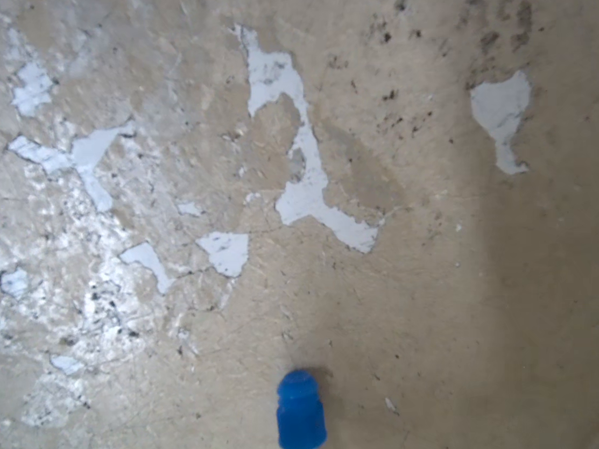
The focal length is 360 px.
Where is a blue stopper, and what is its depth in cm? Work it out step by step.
Pixel: (302, 413)
Edges: (276, 414), (323, 409)
Span in pixels = √((323 − 276)² + (414 − 409)²) = 47 px
Physical span ≈ 1.5 cm
Distance = focal length × physical span / span in pixels = 360 × 1.5 / 47 = 11.5 cm
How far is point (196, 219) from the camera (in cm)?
10.9
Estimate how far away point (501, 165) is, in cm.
12.1
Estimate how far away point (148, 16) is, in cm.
9.6
